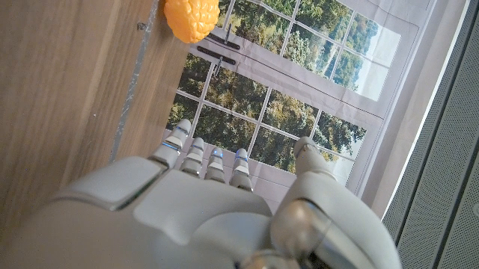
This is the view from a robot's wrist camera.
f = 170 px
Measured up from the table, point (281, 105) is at 33.3 centimeters.
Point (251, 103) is 23.3 centimeters above the table.
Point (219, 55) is 9.2 centimeters above the table.
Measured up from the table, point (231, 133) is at 19.8 centimeters.
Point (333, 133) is 55.3 centimeters above the table.
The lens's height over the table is 13.9 centimeters.
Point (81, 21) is 0.0 centimeters above the table.
